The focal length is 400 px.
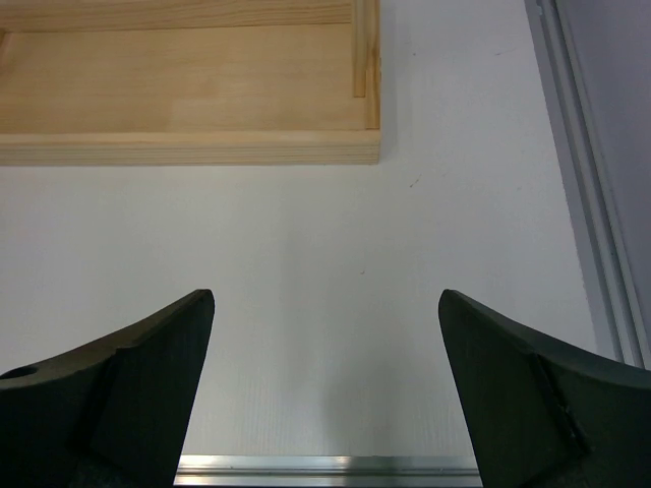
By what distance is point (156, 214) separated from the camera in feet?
1.59

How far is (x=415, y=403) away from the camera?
0.40 metres

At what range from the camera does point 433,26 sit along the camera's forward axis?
0.55 metres

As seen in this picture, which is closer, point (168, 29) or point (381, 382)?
point (381, 382)

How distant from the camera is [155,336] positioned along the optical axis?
10.1 cm

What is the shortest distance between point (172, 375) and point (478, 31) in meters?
0.60

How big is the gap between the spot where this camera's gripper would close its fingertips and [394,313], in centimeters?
29.6

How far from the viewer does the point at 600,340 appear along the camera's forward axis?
0.41 m

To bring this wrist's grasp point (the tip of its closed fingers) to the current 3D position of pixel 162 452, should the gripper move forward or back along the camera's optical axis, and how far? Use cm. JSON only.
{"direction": "back", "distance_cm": 4.4}

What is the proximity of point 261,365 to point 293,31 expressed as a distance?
1.476 feet

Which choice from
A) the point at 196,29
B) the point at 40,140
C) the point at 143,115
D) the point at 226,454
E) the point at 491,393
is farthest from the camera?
the point at 196,29

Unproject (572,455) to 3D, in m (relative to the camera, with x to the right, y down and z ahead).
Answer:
(0.043, 0.037, 0.070)

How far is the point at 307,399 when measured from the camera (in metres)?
0.41

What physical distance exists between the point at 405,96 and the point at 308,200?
191 millimetres

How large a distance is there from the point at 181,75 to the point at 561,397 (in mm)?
593

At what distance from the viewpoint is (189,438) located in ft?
1.33

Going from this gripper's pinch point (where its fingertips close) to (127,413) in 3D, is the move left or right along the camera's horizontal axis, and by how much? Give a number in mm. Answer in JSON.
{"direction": "left", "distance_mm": 43}

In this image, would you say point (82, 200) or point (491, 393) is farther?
point (82, 200)

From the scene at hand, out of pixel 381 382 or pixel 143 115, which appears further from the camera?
pixel 143 115

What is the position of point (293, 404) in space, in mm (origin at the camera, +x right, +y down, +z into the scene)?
(-37, 161, 409)

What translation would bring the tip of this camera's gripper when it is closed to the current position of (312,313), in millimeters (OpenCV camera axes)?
(-17, 52, 288)

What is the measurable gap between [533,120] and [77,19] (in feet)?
2.10

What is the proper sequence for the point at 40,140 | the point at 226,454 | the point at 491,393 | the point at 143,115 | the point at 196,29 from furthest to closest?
the point at 196,29
the point at 143,115
the point at 40,140
the point at 226,454
the point at 491,393

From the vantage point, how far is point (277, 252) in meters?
0.46

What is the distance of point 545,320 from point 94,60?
67.7 centimetres

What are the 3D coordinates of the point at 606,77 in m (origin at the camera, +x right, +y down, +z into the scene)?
(0.354, -0.218, 0.502)

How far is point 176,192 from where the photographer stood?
1.618 ft
